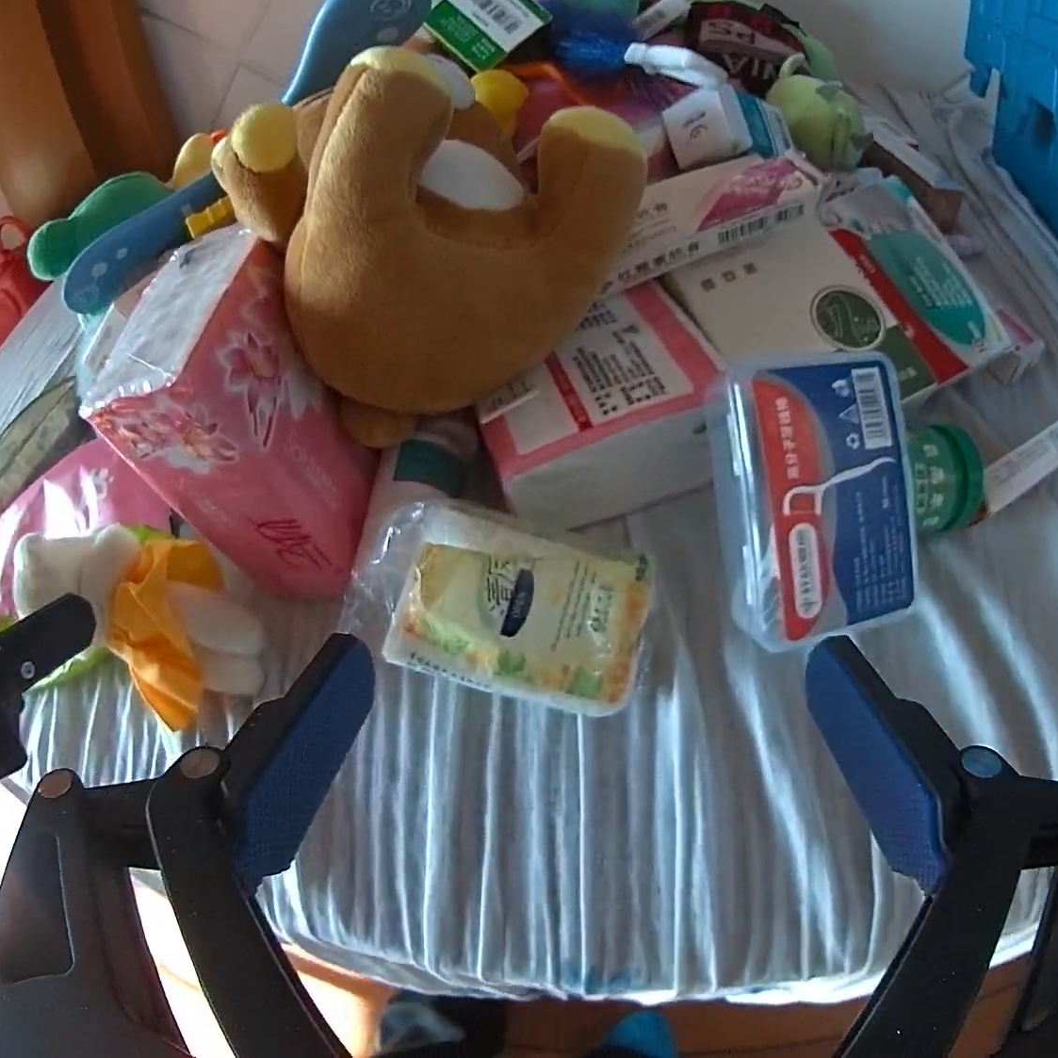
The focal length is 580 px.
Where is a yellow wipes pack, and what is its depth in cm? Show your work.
Location: (517, 615)
Opposite edges: (407, 581), (640, 643)
Size in the image = sqrt((640 - 407)^2 + (643 - 581)^2) = 241 px
Actual size: about 7.1 cm
Distance from the camera = focal length * actual size / size in the image = 580 * 7.1 / 241 = 17.1 cm
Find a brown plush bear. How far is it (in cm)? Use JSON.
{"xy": [431, 249], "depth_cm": 13.7}
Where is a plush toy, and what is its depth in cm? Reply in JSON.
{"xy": [151, 605], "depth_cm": 14.0}
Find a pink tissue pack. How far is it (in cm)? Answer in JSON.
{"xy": [245, 416], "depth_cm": 13.6}
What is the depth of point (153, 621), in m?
0.140
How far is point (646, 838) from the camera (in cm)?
15.9
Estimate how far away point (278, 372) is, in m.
0.147
